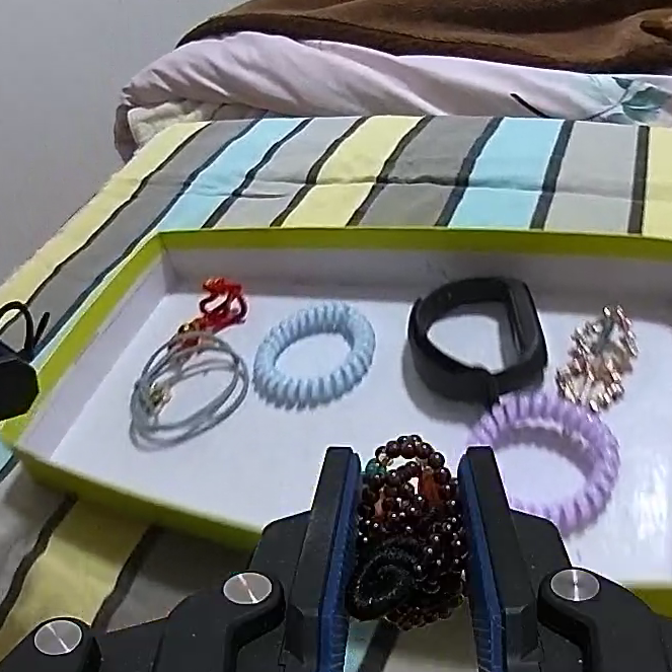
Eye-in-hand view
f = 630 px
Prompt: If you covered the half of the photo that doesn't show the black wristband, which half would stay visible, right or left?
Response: right

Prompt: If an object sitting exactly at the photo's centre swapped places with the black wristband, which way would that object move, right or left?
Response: right

